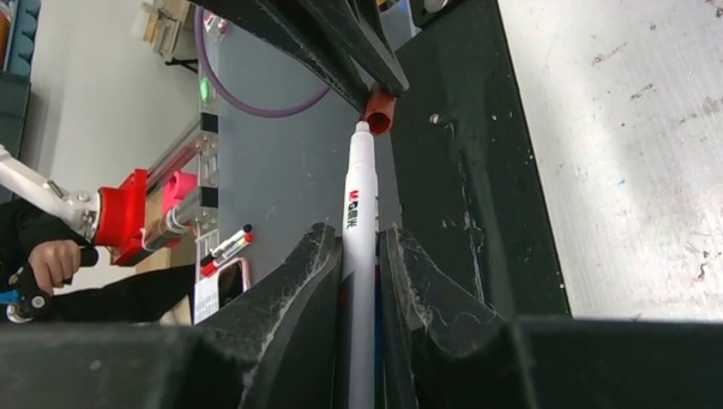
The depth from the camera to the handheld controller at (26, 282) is 29.3 in.
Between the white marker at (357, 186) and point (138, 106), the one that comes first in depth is the white marker at (357, 186).
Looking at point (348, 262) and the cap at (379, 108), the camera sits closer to point (348, 262).
